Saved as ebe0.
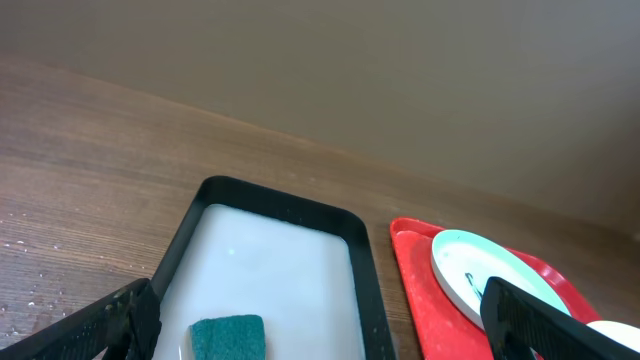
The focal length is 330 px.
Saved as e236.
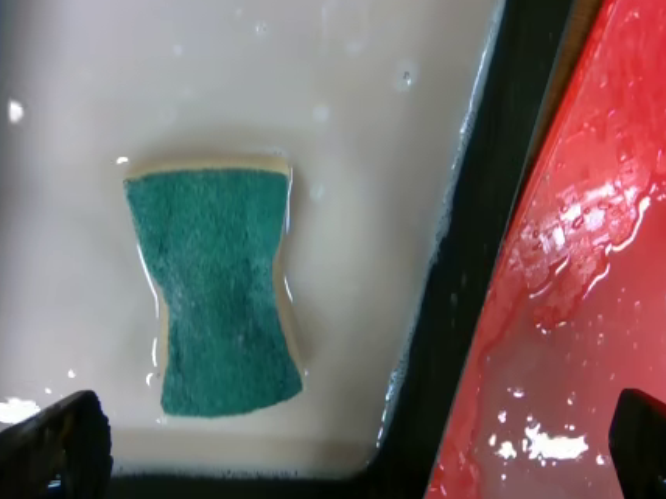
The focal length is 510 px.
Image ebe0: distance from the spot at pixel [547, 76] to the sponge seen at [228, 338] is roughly 68.0 centimeters
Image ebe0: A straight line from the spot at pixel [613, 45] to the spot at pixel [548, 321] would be 74.1 centimeters long.
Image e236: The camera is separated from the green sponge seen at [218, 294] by 17.9 centimeters.
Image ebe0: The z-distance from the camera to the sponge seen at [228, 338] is 21.2 centimeters.
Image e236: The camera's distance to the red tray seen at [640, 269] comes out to 24.7 centimeters.
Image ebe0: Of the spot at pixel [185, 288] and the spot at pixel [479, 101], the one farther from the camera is the spot at pixel [479, 101].
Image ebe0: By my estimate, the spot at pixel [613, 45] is 57.3 centimeters from the camera.
